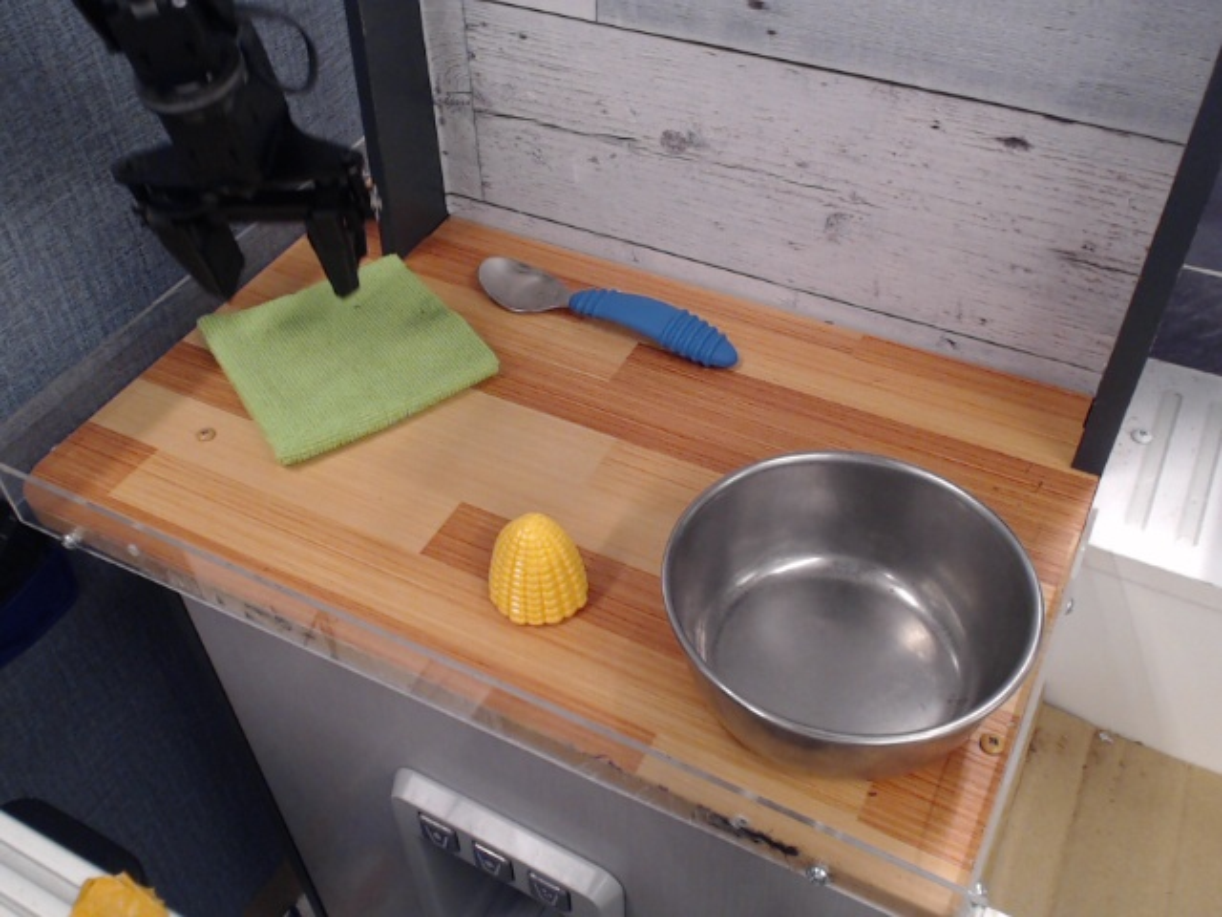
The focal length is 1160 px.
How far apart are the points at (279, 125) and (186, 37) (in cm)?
7.0
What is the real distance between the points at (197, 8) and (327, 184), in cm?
8.4
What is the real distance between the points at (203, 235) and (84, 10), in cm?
11.4
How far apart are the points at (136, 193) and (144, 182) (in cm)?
1.5
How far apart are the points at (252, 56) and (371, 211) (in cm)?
7.1
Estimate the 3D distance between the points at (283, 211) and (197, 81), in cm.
6.9
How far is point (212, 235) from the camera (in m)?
0.492
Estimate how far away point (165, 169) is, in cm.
45.8
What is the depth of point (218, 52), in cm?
41.0
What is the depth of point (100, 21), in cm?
39.4
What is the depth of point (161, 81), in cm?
40.7
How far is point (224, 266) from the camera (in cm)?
50.2
